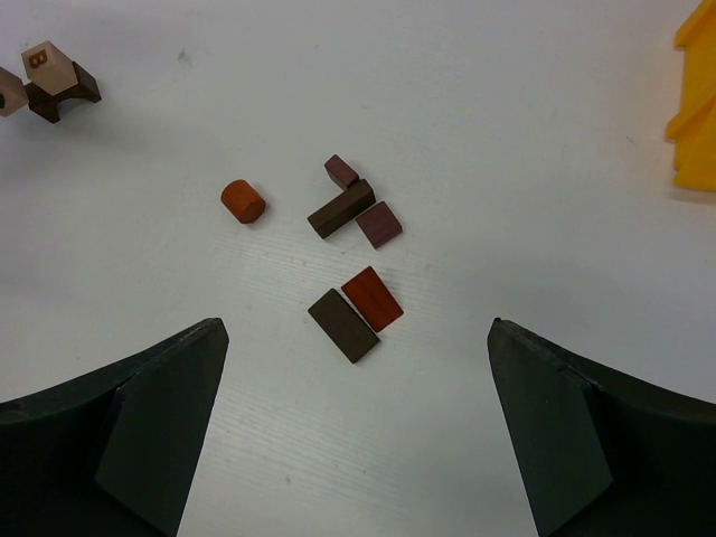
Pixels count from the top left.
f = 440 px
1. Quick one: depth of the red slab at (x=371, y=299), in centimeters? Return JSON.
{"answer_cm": 35.5}
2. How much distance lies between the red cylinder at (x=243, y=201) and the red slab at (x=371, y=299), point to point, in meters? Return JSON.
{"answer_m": 0.140}
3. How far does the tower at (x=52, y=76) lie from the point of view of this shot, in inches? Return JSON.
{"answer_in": 16.0}
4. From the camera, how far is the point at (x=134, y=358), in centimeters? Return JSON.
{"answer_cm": 10.5}
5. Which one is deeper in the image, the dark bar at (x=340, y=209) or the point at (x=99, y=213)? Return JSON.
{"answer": "point at (x=99, y=213)"}
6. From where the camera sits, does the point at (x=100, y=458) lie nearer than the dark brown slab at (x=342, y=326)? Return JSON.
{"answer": true}
